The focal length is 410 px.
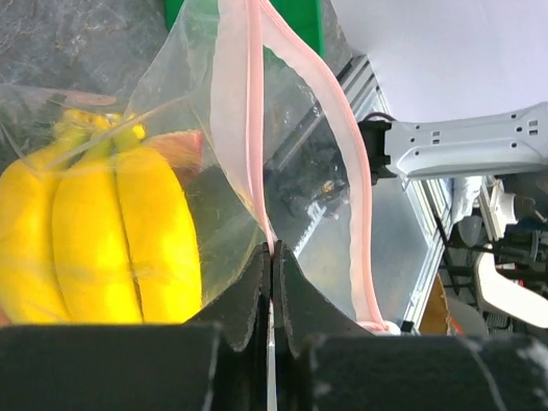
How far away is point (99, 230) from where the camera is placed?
8.52 inches

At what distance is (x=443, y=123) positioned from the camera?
1.632ft

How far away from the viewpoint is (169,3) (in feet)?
1.479

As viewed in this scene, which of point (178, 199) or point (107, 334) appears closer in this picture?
point (107, 334)

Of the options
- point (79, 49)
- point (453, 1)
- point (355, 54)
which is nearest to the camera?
point (79, 49)

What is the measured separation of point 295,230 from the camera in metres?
0.603

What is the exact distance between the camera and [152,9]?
452 mm

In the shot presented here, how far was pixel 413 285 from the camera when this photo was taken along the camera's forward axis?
0.951 m

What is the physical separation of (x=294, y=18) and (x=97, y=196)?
494 millimetres

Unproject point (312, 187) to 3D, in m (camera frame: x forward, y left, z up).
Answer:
(0.644, -0.060, 0.029)

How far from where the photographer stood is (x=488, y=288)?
2674 millimetres

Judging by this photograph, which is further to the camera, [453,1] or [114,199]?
[453,1]

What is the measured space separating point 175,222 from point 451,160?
0.382 meters

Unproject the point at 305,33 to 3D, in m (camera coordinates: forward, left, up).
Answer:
(0.598, -0.047, 0.253)

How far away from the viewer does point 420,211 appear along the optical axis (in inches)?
39.36

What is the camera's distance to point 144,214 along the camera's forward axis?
0.735 feet

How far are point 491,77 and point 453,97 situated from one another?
78mm

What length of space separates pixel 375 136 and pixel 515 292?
2.654 meters

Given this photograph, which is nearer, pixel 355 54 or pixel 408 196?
pixel 355 54

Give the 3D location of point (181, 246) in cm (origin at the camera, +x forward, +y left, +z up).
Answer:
(22.9, 5.2, -2.3)

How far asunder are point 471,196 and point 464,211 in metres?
0.053

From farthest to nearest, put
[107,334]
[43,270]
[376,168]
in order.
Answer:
[376,168], [43,270], [107,334]

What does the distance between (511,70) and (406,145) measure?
0.361m
